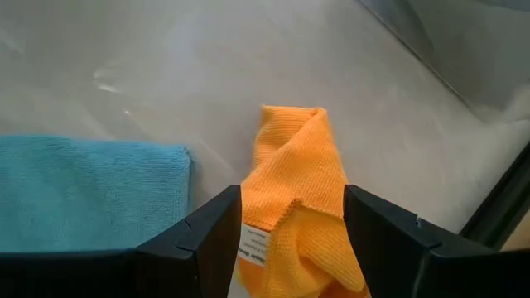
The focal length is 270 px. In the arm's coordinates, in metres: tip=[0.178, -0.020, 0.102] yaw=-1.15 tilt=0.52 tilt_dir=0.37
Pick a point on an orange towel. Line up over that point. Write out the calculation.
Orange towel: at (296, 199)
Going straight down, the gripper lands at: (285, 196)
Error right in the image ~ 0.006 m
Error up in the image ~ -0.002 m
Image right, in the arm's axes = (cos(yaw), sin(yaw)) = (cos(-1.15), sin(-1.15)) = (0.408, -0.913)
Image up, in the arm's axes = (-sin(yaw), cos(yaw)) = (0.913, 0.408)
Move = error right * image right + error up * image up = 0.006 * (0.408, -0.913) + (-0.002) * (0.913, 0.408) = (0.001, -0.006) m
Goal = tip + move = (0.178, -0.020) + (0.001, -0.006) = (0.179, -0.026) m
Distance to move = sqrt(0.001**2 + (-0.006)**2) = 0.006 m
Lined up to begin with (within 0.02 m)? 0.006 < 0.02, so yes
